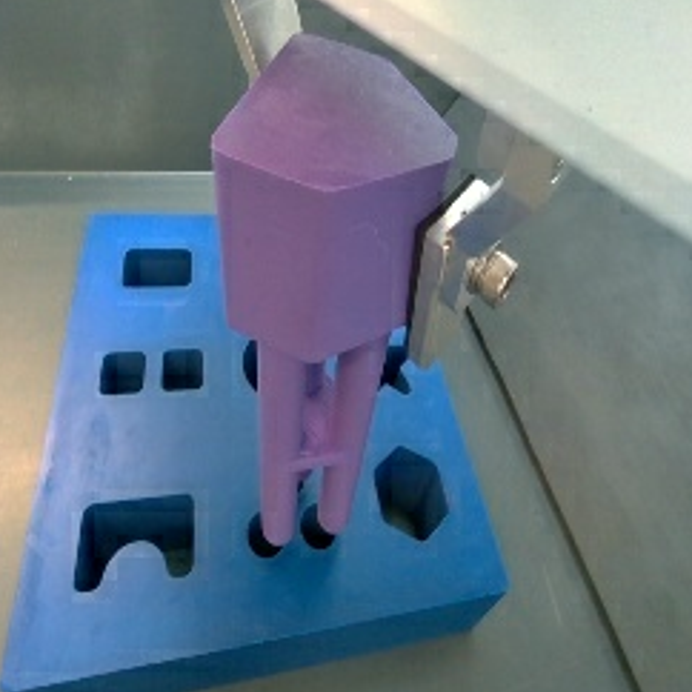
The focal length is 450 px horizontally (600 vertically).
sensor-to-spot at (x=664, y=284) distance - 311 mm
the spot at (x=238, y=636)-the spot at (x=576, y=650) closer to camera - The spot at (x=238, y=636)
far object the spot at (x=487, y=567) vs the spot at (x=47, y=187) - The spot at (x=47, y=187)
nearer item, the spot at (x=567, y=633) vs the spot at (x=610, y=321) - The spot at (x=567, y=633)
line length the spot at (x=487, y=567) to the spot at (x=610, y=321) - 181 mm
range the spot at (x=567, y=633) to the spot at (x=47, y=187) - 485 mm
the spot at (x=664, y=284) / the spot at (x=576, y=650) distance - 194 mm
